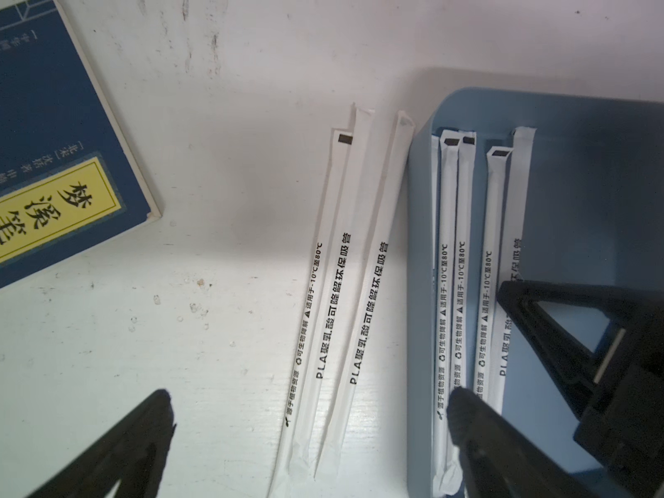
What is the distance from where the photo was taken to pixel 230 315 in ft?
0.573

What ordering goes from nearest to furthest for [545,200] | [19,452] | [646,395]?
[646,395]
[19,452]
[545,200]

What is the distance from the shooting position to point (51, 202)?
146 mm

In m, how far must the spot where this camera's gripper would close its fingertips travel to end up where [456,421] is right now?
0.047

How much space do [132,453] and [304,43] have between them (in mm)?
210

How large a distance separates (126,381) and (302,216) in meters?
0.143

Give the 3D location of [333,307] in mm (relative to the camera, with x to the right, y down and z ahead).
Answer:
(0, 36, 186)

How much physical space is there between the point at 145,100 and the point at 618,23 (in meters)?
0.351

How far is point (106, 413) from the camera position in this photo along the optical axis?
0.531ft

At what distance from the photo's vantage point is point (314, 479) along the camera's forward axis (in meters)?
0.187

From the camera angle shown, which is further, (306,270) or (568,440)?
(568,440)

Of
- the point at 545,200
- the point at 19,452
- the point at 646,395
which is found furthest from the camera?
the point at 545,200

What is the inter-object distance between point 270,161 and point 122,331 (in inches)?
5.24

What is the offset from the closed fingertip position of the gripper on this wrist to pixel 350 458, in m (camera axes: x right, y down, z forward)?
(0.017, 0.084, 0.096)

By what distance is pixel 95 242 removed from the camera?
0.150 m

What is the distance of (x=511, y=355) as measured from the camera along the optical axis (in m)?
0.212

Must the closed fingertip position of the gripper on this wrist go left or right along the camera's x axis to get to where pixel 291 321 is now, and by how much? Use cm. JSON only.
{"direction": "left", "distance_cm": 2.2}

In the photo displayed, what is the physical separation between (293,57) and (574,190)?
224 millimetres

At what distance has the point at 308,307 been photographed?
0.184 meters

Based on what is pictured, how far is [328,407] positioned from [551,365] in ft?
0.455

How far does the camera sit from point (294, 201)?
18.1 centimetres

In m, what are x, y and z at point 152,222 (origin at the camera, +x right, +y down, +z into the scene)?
(-0.110, -0.015, 0.165)

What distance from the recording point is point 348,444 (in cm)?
19.2

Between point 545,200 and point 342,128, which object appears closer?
point 342,128

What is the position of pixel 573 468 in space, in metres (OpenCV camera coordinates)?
(0.183, 0.157, 0.224)

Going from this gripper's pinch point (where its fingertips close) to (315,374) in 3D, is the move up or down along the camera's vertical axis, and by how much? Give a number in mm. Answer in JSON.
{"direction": "down", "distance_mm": 28}

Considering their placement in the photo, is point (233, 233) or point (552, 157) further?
point (552, 157)
